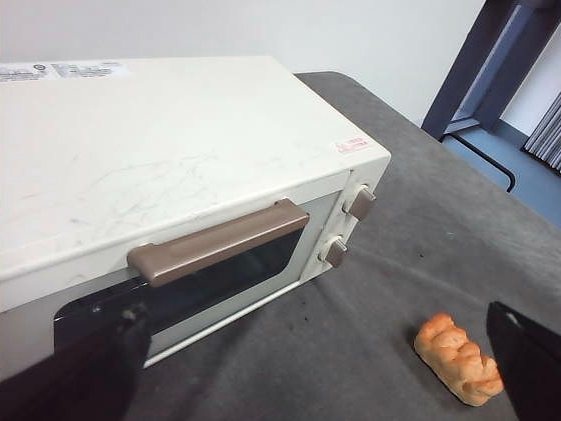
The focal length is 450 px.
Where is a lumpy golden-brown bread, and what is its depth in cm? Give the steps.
Position in the image: (457, 358)
Endpoints: (439, 380), (476, 343)
Size in pixels = √((476 - 439)² + (380 - 343)²) = 52 px
Real size ≈ 5.9 cm
Distance from the camera = focal length × real size / size in pixels = 450 × 5.9 / 52 = 51.1 cm
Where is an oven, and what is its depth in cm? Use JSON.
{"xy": [174, 159], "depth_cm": 33.4}
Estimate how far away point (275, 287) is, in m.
0.493
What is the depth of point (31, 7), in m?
0.590
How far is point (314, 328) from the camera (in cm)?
51.8
